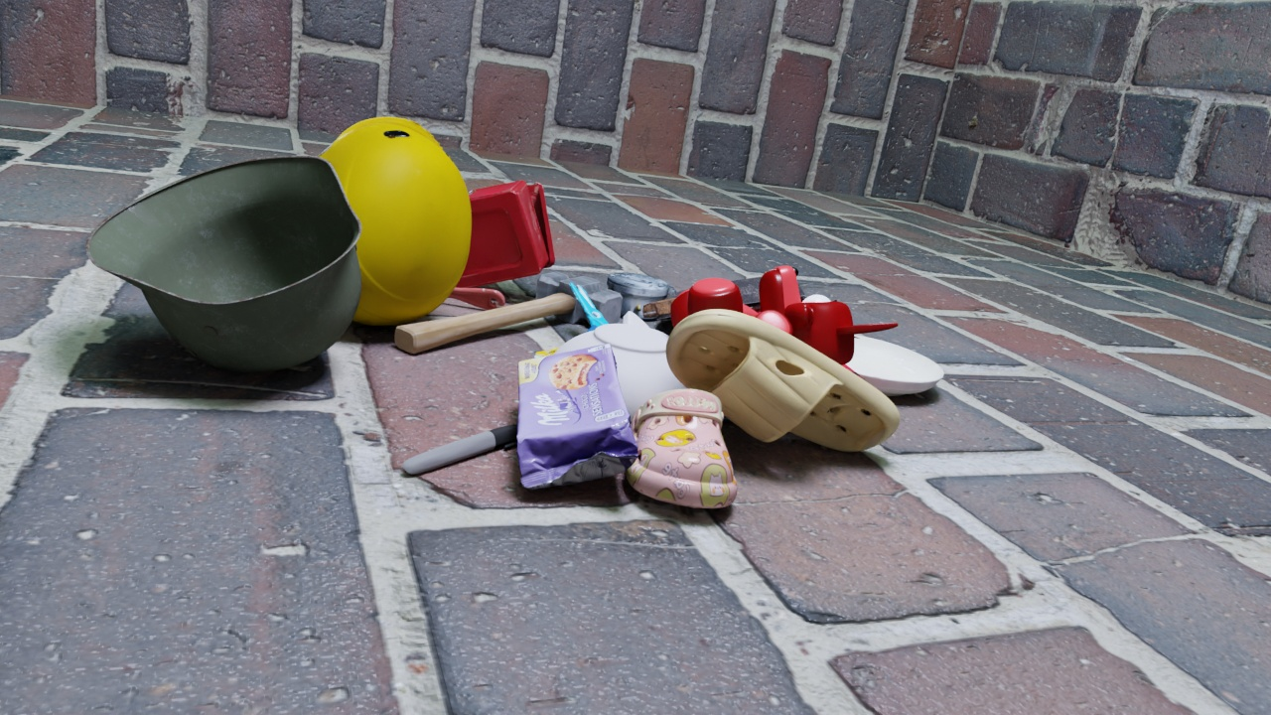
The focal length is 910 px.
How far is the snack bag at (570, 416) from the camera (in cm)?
79.9
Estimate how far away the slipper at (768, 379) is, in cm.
85.1
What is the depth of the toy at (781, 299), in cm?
92.7
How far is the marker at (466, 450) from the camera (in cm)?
77.0
